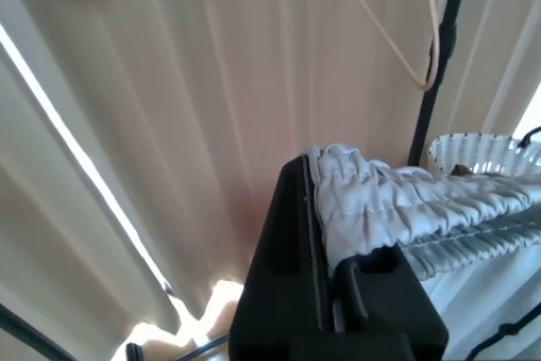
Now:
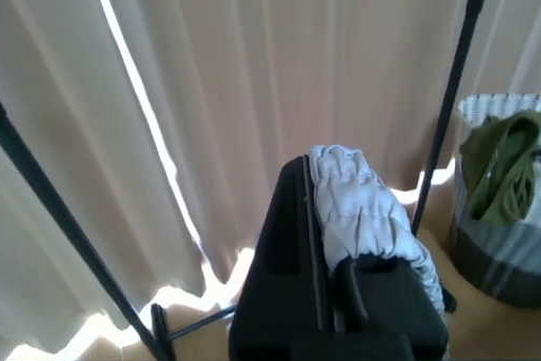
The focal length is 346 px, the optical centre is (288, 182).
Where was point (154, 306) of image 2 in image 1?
[129, 345]
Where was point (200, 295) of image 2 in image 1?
[174, 332]
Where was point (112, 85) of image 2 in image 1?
[57, 164]
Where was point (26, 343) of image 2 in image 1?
out of view
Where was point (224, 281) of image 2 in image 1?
[198, 317]
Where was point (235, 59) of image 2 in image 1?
[189, 124]
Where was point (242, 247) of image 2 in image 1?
[217, 280]
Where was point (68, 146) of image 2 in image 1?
[20, 216]
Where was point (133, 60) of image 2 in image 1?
[77, 140]
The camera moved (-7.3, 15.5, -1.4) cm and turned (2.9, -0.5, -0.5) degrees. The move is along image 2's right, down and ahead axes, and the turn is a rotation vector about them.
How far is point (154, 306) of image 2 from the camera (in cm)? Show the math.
Match in image 1: (129, 345)
Lens distortion: small
Without the rotation = (129, 345) rotated by (-2.9, 0.5, 0.5) degrees = (127, 365)
Parallax in y = 365 − 306 = 59 px
Pixels from centre = 365 − 182 = 183 px
Depth = (focal length × move down − pixels from centre × move ahead) ÷ parallax = (346 × 15.5 − 183 × (-1.4)) ÷ 59 = (5363 − (-256.2)) ÷ 59 = 5619.2 ÷ 59 = 95.2 cm
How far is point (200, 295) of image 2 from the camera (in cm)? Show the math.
Match in image 1: (174, 332)
Lens distortion: small
Without the rotation = (174, 332) rotated by (-2.9, 0.5, 0.5) degrees = (173, 352)
Parallax in y = 352 − 295 = 57 px
Pixels from centre = 352 − 182 = 170 px
Depth = (focal length × move down − pixels from centre × move ahead) ÷ parallax = (346 × 15.5 − 170 × (-1.4)) ÷ 57 = (5363 − (-238)) ÷ 57 = 5601 ÷ 57 = 98.3 cm
